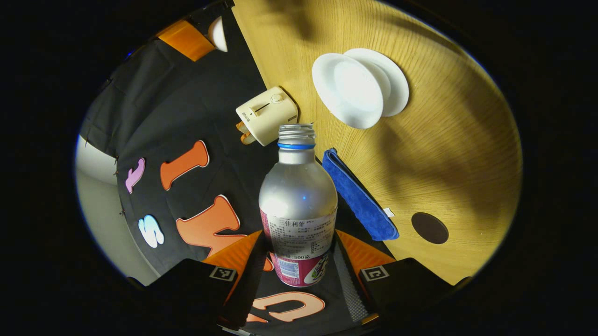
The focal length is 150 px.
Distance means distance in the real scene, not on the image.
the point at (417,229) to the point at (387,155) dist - 160 mm
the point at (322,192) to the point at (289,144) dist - 41 mm
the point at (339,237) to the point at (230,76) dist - 795 mm
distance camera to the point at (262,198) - 101 mm
